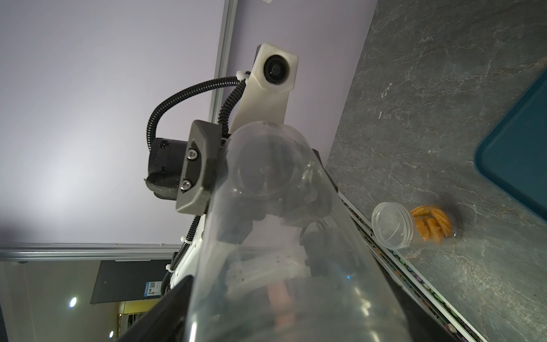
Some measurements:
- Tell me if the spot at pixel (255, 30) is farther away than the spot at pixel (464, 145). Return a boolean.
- true
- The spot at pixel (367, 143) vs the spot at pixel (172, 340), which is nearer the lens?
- the spot at pixel (172, 340)
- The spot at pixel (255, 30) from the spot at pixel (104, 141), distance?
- approximately 47.5cm
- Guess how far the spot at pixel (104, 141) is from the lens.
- approximately 56.8cm
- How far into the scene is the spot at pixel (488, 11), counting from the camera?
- approximately 31.2cm
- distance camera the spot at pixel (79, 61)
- approximately 50.0cm
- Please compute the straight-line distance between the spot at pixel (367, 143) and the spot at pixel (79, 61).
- approximately 70.6cm
